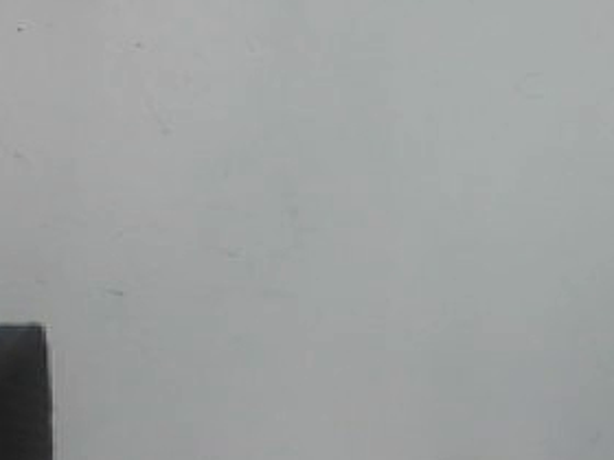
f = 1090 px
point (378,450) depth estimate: 0.387 m
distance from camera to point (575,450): 0.387 m
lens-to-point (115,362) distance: 0.408 m
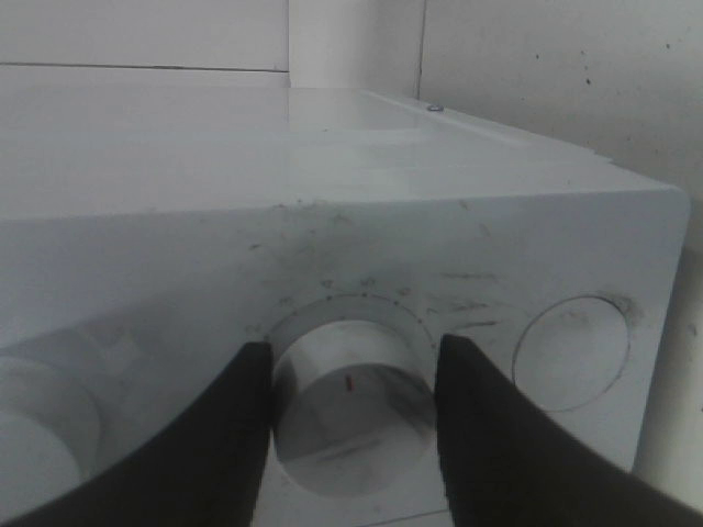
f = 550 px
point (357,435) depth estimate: 0.112 m
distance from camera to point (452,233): 0.127 m
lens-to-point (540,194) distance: 0.130 m
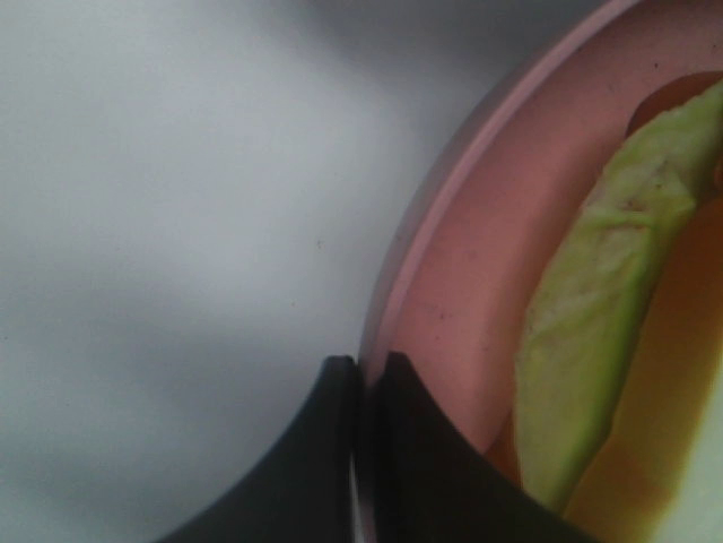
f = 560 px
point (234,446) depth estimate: 0.245 m
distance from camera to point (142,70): 0.213 m
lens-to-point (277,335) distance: 0.244 m
